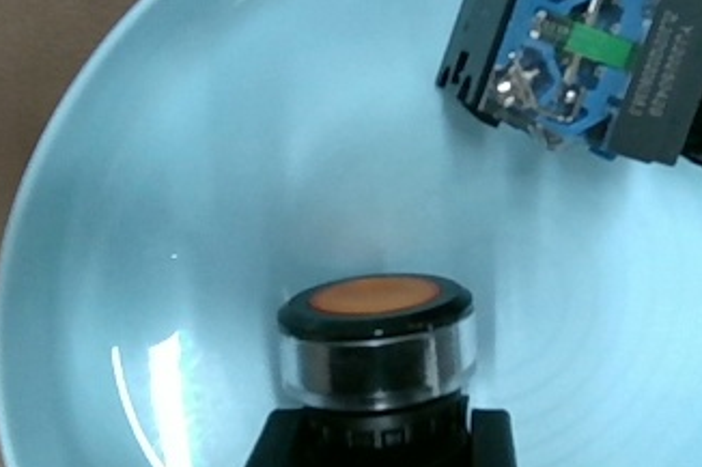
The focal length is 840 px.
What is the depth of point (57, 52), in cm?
14.6
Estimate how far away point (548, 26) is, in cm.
13.7
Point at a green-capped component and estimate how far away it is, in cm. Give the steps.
Position in the image: (599, 46)
Edge pixels: (570, 35), (632, 58)
Size in pixels = √((632 - 570)² + (58 - 35)²) = 66 px
Real size ≈ 1.1 cm
Depth = focal length · real size / size in pixels = 840 · 1.1 / 66 = 14.0 cm
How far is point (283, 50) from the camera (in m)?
0.15
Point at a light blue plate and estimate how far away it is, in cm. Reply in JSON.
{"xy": [690, 360], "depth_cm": 19.3}
